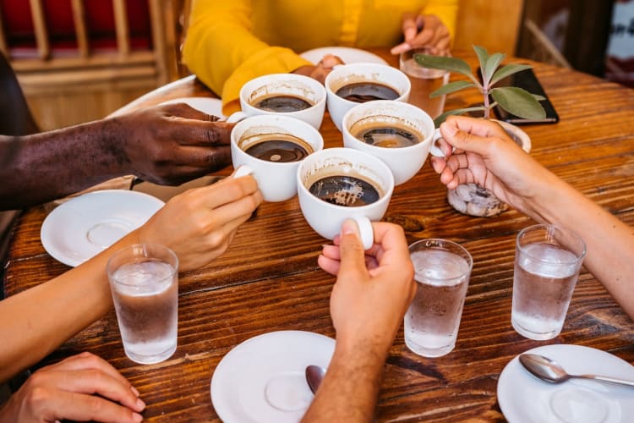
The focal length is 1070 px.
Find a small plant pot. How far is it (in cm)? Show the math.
Pixel: (482, 195)
Endpoints: (466, 213), (522, 130)
Size in the image = √((522 - 466)² + (213 - 130)²) = 100 px
Physical size ≈ 11.1 cm
Depth = focal length × physical size / size in the image = 1070 × 11.1 / 100 = 118.8 cm
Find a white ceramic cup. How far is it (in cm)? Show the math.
Pixel: (283, 89)
Endpoints: (240, 96), (325, 97)
Size in the image = √((325 - 240)² + (97 - 96)²) = 85 px
Physical size ≈ 9.6 cm
Depth = focal length × physical size / size in the image = 1070 × 9.6 / 85 = 120.8 cm
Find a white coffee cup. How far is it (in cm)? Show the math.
Pixel: (337, 212)
Endpoints: (297, 195), (393, 184)
Size in the image = √((393 - 297)² + (195 - 184)²) = 97 px
Physical size ≈ 9.5 cm
Depth = focal length × physical size / size in the image = 1070 × 9.5 / 97 = 104.8 cm
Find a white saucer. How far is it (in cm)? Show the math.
Pixel: (94, 222)
Endpoints: (42, 244), (156, 198)
Size in the image = √((156 - 42)² + (244 - 198)²) = 123 px
Physical size ≈ 13.3 cm
Depth = focal length × physical size / size in the image = 1070 × 13.3 / 123 = 115.7 cm
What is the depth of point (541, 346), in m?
1.026
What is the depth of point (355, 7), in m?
1.595
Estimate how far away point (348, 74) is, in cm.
124.9
